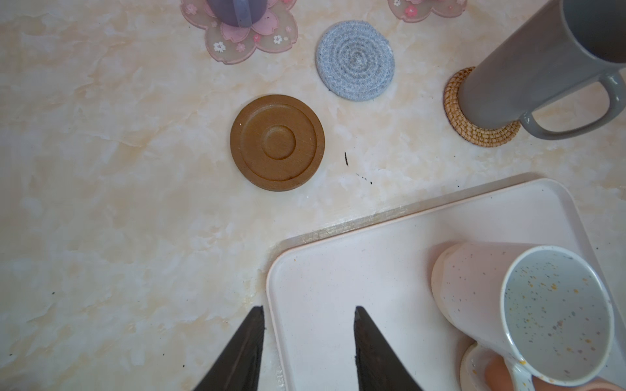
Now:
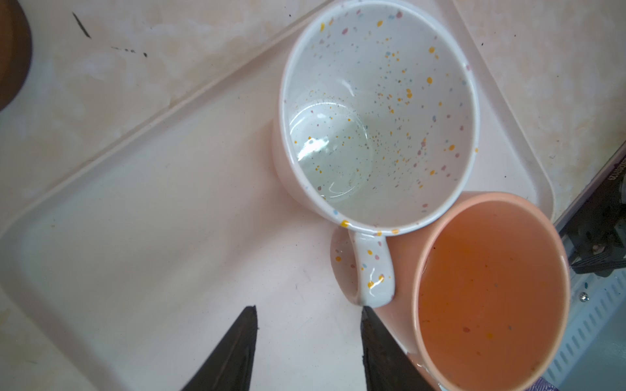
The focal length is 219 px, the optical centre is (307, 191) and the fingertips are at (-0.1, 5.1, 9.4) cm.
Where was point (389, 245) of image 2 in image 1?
[530, 384]
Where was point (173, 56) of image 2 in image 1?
[385, 188]
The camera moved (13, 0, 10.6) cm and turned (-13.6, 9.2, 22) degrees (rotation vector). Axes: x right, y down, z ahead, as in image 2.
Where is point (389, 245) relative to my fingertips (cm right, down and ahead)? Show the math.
Same point in image 1: (530, 384)
Lens distortion: small
With the camera's turn undone = (530, 384) rotated by (13.6, -9.2, -22) degrees = (483, 225)
Shift in x = 483 - 389 = 94 px
Pixels from centre = 483 - 307 = 176 px
Depth = (focal length · move right - pixels from centre · move ahead) / shift = (219 · 13 - 176 · 10.6) / 94 = (2847 - 1865.6) / 94 = 981.4 / 94 = 10.4 cm
Right of the camera ≈ 3.9 cm
Down from the camera ≈ 2.4 cm
Offset = (right, down, depth) - fingertips = (3.9, 2.4, 10.4) - (-0.1, 5.1, 9.4) = (4.0, -2.7, 1.0) cm
Is that point where the fingertips would close? no
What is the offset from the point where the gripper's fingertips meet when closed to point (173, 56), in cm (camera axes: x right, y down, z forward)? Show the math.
Same point in image 1: (385, 188)
Lens distortion: small
With the camera's turn undone = (385, 188) rotated by (13.6, -9.2, -22) degrees = (334, 114)
Shift in x = 334 - 173 = 161 px
Pixels from centre = 334 - 307 = 27 px
Depth = (focal length · move right - pixels from centre · move ahead) / shift = (219 · 13 - 27 · 10.6) / 161 = (2847 - 286.2) / 161 = 2560.8 / 161 = 15.9 cm
Right of the camera ≈ -9.7 cm
Down from the camera ≈ -9.1 cm
Offset = (right, down, depth) - fingertips = (-9.7, -9.1, 15.9) - (-0.1, 5.1, 9.4) = (-9.6, -14.2, 6.5) cm
Is that point where the fingertips would close? no
